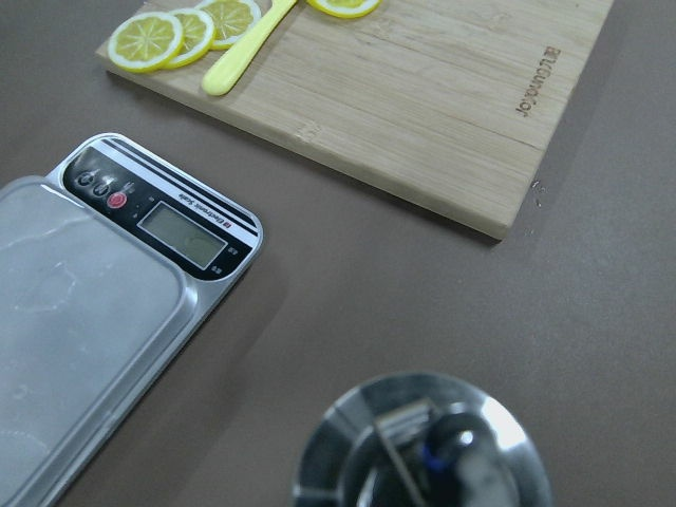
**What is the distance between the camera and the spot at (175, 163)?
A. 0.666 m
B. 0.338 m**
B. 0.338 m

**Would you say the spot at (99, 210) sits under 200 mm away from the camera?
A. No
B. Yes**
A. No

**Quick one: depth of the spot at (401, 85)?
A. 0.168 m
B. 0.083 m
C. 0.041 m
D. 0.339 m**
D. 0.339 m

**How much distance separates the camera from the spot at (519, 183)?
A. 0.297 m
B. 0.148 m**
A. 0.297 m

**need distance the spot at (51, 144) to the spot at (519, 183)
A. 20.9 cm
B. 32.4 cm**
B. 32.4 cm

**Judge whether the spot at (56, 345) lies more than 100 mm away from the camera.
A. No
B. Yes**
B. Yes

